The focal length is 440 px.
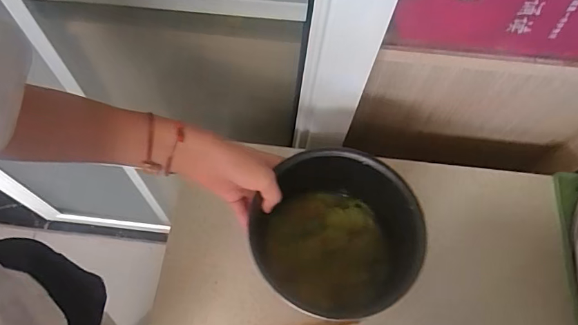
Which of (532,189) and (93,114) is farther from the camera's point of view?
(532,189)

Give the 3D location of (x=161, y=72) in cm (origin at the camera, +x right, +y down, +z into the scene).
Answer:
(-18.1, -12.8, 60.3)

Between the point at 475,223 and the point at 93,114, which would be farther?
the point at 475,223

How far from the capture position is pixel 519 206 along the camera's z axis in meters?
0.622

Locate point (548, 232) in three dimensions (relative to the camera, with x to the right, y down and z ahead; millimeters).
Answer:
(338, 91, 607)

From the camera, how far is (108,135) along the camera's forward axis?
0.411 meters

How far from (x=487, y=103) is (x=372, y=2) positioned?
28.9cm

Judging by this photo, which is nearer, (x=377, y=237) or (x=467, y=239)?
(x=377, y=237)

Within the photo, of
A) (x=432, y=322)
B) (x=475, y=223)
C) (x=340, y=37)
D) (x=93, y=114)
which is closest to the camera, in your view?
(x=93, y=114)

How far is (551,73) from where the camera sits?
1.866ft

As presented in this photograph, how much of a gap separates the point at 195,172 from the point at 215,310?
0.634 ft

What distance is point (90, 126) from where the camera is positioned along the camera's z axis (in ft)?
1.327

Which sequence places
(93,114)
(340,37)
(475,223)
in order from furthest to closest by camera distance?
1. (475,223)
2. (340,37)
3. (93,114)

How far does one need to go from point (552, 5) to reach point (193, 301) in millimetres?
528

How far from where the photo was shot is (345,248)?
533 millimetres

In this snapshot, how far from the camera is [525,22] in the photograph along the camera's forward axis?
50.9 cm

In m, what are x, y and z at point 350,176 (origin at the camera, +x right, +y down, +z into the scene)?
(0.070, 0.015, 0.520)

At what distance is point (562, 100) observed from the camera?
2.025 feet

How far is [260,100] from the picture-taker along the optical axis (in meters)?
0.630

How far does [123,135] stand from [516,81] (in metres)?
0.492

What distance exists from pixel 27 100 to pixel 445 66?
47.4cm

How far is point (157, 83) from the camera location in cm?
61.9

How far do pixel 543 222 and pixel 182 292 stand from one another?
48.2cm
